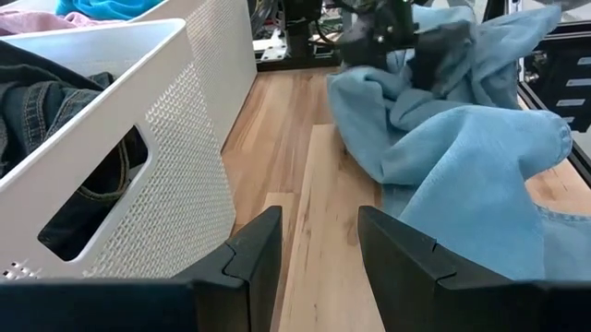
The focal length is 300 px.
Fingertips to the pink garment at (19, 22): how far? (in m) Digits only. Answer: 0.389
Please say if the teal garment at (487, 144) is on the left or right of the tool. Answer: right
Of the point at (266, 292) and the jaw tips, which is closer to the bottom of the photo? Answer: the point at (266, 292)
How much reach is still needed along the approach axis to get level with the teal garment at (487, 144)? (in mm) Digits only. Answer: 138
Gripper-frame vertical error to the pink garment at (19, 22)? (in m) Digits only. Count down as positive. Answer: -0.092
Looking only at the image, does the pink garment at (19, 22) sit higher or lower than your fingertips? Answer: higher
